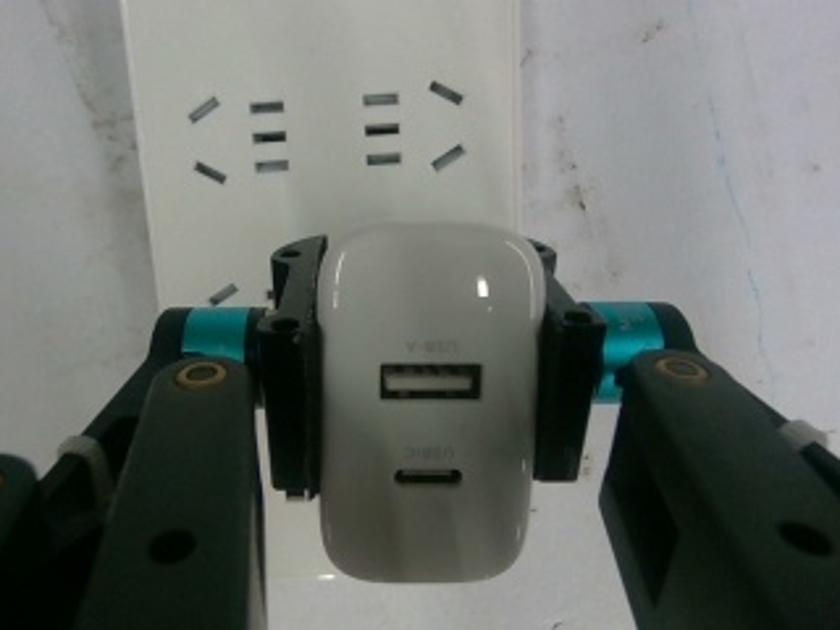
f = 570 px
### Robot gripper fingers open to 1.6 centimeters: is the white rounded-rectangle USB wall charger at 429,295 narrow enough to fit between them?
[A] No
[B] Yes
[A] No

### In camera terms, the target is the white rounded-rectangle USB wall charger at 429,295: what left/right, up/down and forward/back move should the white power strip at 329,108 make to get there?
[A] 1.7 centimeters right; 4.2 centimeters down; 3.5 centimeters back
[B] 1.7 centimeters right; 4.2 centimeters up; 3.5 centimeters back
[A] 1.7 centimeters right; 4.2 centimeters down; 3.5 centimeters back

